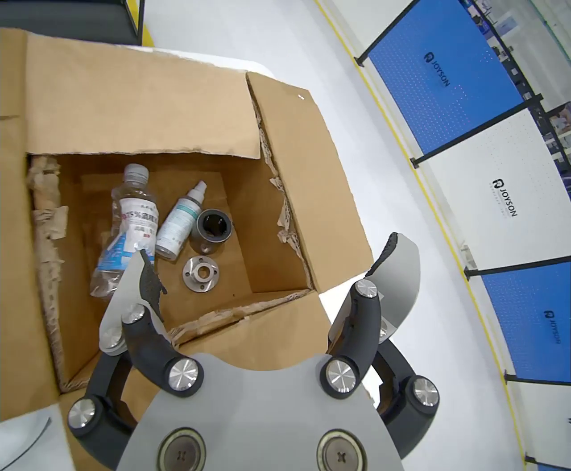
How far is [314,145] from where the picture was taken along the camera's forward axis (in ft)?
0.987

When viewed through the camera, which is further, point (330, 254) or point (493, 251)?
point (493, 251)

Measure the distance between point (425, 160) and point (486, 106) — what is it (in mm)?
733

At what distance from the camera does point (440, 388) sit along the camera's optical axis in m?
1.603

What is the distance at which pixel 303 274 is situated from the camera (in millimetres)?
255

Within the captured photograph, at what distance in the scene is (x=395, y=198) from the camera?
6.572ft

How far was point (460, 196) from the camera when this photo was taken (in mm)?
2231

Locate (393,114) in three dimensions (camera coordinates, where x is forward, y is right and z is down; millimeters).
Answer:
(2474, 1448, -1382)

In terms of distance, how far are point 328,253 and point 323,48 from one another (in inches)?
110.74

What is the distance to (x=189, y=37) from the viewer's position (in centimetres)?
134.0

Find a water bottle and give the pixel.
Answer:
(127,219)

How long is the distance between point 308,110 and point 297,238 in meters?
0.200

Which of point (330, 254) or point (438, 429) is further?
point (438, 429)

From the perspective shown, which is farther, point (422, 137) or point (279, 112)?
point (422, 137)

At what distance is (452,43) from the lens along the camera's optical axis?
71.78 inches

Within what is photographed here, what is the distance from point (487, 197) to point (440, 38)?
5.475 ft

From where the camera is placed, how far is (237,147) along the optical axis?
0.252 m

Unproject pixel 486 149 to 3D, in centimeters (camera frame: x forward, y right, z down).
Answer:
(192.8, 212.3, -79.8)
